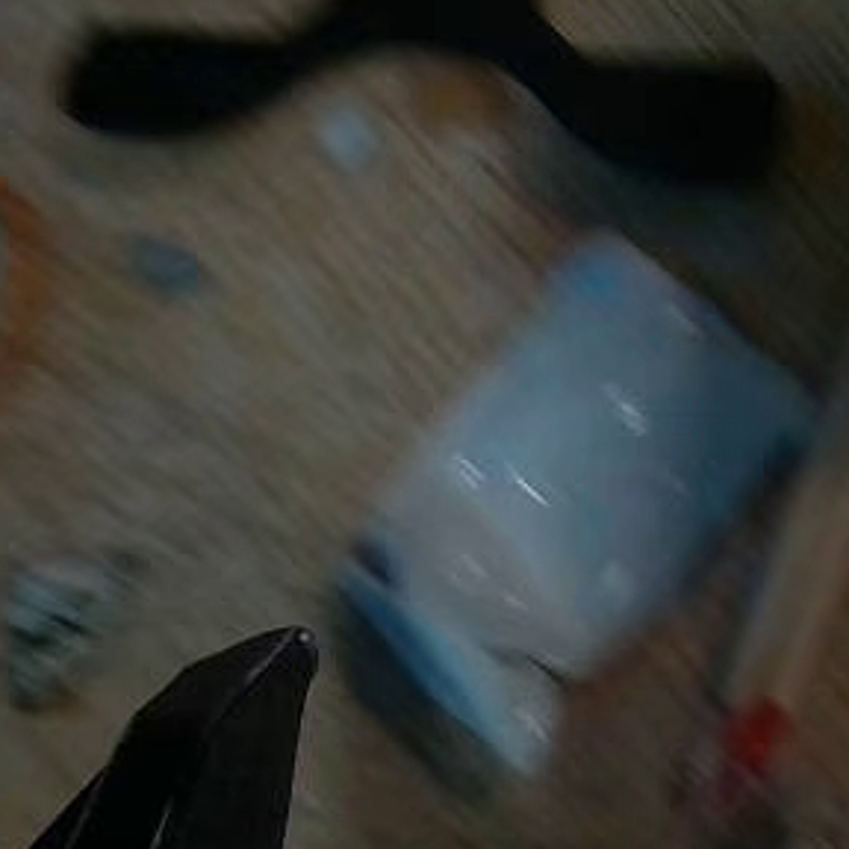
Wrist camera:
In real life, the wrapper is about 0.07 m long.
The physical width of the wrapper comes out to 0.04 m.
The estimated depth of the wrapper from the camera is 0.15 m.
